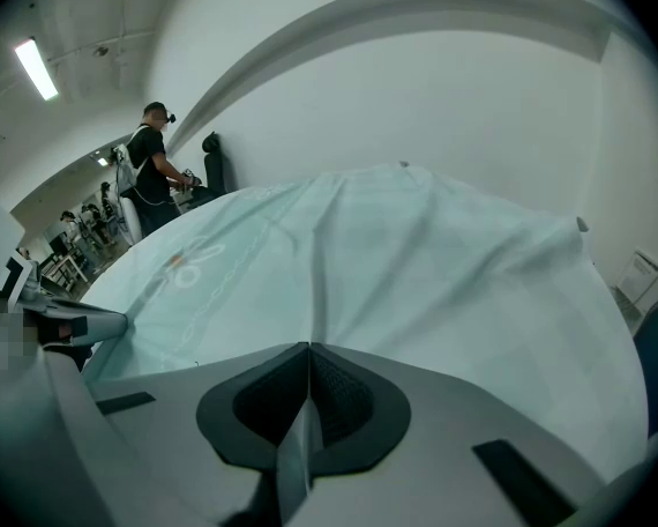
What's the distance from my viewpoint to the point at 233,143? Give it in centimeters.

124.9 centimeters

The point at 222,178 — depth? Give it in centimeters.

138.5 centimeters

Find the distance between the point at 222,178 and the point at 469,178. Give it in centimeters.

187.7 centimeters

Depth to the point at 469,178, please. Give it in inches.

25.3 inches

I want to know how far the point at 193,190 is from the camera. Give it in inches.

54.2 inches

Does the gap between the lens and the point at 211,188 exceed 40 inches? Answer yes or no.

Yes

